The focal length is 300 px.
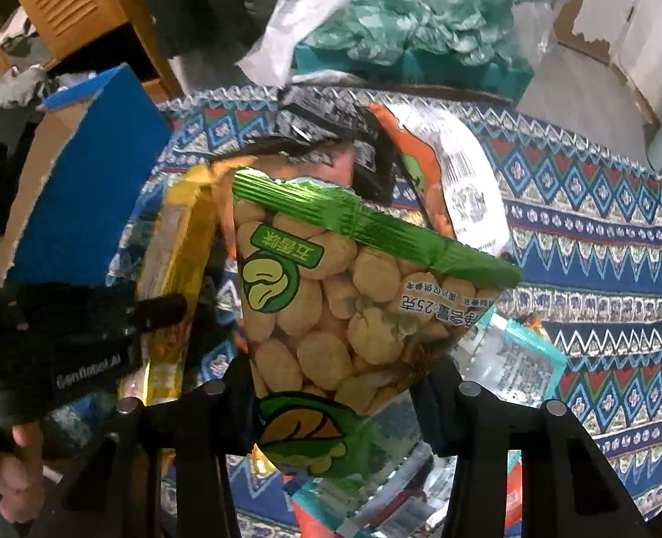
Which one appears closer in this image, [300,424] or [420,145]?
[300,424]

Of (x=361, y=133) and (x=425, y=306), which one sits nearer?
(x=425, y=306)

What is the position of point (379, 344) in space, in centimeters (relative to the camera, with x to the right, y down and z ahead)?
(1.2, 1.9, 7.4)

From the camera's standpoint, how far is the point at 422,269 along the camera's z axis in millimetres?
69

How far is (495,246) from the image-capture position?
0.18m

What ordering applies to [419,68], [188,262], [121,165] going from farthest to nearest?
[419,68], [121,165], [188,262]

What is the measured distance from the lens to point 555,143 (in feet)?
0.73

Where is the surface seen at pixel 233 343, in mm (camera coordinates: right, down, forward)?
(-73, 56, 213)

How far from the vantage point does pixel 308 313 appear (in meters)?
0.07

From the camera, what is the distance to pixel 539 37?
21.6cm

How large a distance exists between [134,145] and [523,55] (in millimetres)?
481

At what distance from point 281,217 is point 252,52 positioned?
0.50m

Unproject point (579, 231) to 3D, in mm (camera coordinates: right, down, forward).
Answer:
(230, -32, 212)

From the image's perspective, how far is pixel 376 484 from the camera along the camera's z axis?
12.7 centimetres

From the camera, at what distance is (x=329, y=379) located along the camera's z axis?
0.249 ft

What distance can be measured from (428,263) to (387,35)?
323mm

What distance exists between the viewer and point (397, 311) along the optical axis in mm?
71

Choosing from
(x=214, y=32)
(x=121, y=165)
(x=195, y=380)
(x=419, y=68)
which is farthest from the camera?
(x=214, y=32)

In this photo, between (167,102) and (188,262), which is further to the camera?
(167,102)

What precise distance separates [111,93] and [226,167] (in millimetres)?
165

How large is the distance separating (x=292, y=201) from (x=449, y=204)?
0.464ft

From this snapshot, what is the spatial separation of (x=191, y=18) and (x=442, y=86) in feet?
1.46

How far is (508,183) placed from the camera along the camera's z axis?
9.11 inches
